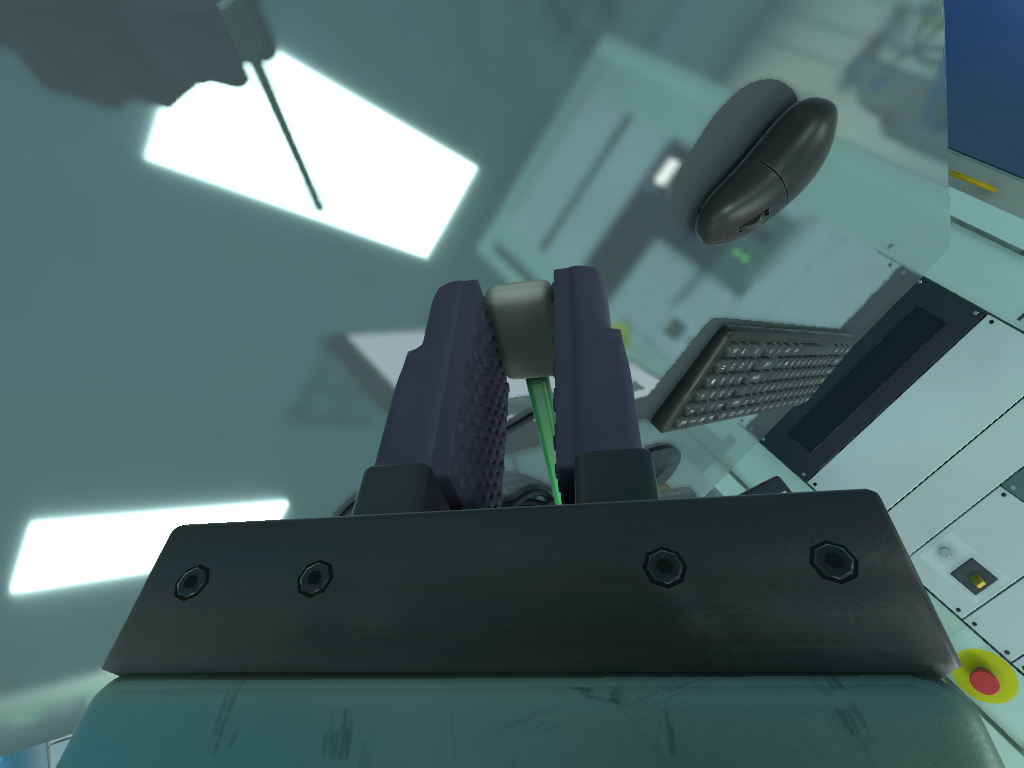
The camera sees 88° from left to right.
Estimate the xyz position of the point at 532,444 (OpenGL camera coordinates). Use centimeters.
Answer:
(1.8, -5.3, -46.5)

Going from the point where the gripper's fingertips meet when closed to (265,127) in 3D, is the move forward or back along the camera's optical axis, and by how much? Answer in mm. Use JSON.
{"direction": "forward", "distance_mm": 54}

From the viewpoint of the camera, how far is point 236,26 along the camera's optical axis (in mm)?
162

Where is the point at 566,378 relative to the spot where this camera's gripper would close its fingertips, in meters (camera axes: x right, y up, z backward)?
(0.005, -0.011, 0.038)

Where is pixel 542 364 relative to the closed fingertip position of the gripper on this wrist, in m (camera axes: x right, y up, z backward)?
(0.003, -0.007, 0.000)

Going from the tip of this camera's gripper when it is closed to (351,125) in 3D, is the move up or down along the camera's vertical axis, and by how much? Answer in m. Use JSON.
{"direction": "up", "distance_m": 0.086}

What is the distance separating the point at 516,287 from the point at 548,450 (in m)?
0.060

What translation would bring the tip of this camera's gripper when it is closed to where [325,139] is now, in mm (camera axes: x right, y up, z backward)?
(-75, 80, -68)

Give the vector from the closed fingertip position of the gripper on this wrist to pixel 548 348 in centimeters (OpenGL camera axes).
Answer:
(0.5, -0.4, 0.4)

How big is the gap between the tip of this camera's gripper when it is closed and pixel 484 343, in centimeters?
1.8

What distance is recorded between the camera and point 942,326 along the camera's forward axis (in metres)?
0.979

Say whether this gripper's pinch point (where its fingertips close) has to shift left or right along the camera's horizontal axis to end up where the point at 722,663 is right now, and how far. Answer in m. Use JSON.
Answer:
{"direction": "right", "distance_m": 0.017}

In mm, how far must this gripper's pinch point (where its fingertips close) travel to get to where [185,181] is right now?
140

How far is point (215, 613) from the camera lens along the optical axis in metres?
0.066

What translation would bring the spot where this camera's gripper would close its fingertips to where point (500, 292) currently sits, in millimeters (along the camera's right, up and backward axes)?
(-7, 8, 13)

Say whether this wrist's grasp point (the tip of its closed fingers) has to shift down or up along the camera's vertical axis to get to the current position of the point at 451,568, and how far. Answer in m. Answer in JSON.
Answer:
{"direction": "down", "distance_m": 0.035}

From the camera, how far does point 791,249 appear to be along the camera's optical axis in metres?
0.498

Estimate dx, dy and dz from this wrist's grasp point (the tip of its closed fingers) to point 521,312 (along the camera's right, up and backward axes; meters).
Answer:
(-0.002, 0.004, 0.012)
